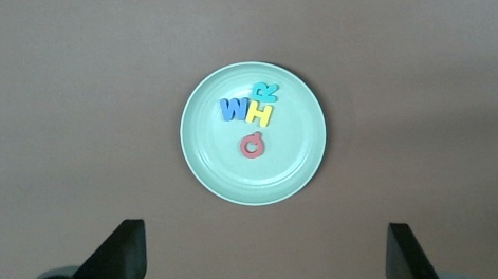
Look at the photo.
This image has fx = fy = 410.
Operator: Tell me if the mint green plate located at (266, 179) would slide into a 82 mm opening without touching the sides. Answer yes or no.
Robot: no
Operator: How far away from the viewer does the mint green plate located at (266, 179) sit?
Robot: 588 mm
